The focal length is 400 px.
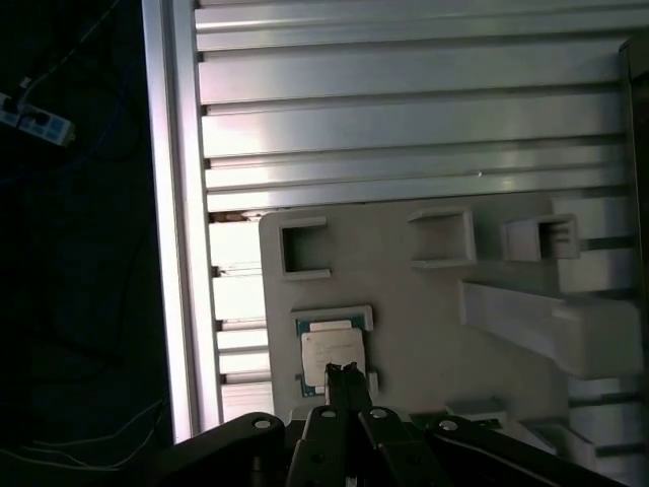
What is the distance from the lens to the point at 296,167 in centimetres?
29.7

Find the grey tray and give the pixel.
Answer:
(426, 325)

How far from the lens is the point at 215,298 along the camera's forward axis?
29.7cm

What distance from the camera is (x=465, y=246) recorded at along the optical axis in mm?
258

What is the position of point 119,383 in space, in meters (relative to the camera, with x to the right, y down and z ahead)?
(-0.570, 0.370, 1.118)

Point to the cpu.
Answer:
[332, 351]

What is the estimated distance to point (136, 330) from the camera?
1114 millimetres

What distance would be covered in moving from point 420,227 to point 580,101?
158 millimetres

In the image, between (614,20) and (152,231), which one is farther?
(152,231)

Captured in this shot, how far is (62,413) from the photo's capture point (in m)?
1.123

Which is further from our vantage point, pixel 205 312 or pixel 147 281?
pixel 147 281

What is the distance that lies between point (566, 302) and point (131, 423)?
1.240 meters

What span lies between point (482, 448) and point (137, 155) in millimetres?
1198

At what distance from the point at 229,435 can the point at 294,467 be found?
0.080 ft

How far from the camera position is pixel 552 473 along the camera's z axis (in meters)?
0.088

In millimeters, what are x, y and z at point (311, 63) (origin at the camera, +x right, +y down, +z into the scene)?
(-8, -139, 297)

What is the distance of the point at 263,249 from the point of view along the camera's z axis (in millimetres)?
292

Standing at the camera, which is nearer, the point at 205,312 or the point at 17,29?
the point at 205,312

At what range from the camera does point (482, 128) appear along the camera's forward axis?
0.300m
